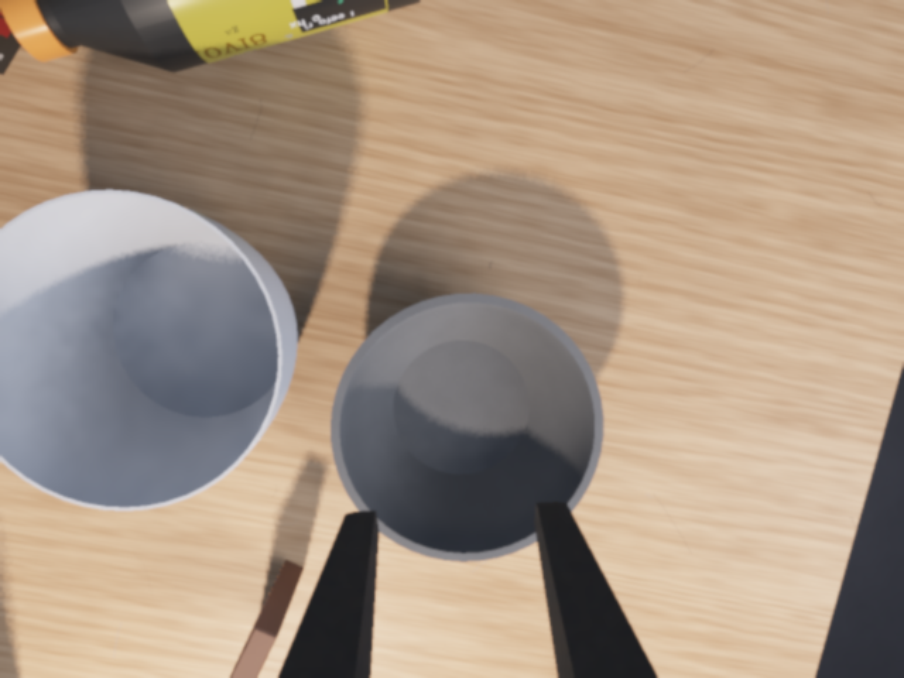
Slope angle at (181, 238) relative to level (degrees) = 74
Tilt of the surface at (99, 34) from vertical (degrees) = 29
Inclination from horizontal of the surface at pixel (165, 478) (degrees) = 85
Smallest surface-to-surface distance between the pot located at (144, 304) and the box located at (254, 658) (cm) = 7
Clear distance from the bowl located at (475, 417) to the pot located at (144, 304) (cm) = 2
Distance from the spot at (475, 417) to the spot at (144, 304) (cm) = 17
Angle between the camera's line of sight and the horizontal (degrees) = 83
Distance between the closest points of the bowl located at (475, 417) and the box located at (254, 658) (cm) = 6
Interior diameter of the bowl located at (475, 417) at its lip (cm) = 11
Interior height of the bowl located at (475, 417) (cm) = 4
